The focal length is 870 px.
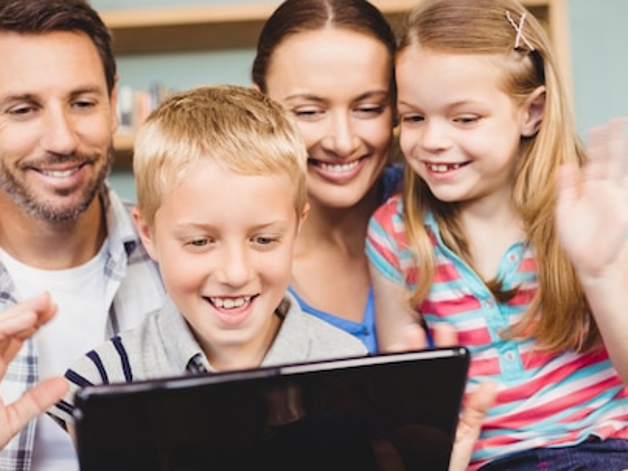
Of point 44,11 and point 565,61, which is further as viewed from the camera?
point 565,61

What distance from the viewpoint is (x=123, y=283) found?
1539mm

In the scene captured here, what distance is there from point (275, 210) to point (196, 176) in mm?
116

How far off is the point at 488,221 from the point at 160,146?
24.0 inches

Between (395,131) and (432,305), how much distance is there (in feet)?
1.42

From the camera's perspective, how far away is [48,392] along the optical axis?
1.05 meters

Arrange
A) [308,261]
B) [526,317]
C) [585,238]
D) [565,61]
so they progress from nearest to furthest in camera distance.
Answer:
1. [585,238]
2. [526,317]
3. [308,261]
4. [565,61]

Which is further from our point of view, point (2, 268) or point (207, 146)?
point (2, 268)

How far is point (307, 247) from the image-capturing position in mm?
1719

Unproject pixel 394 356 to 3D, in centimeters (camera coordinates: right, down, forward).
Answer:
(8, 12, 85)

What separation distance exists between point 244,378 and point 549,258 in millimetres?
729

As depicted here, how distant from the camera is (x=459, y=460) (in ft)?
4.06

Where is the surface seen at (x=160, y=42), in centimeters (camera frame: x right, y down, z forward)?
(-63, -79, 355)

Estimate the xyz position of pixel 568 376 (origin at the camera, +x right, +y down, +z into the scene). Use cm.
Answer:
(41, 23, 140)

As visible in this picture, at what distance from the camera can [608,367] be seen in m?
1.41

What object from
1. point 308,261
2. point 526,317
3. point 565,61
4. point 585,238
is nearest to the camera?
point 585,238

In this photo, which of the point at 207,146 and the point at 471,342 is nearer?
the point at 207,146

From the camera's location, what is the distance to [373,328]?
159 centimetres

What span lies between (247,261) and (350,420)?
33 cm

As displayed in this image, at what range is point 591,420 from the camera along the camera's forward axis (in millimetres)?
1377

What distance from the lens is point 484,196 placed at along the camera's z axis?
4.94 ft

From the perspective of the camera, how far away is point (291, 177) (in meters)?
1.22

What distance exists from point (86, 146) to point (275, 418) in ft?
2.96
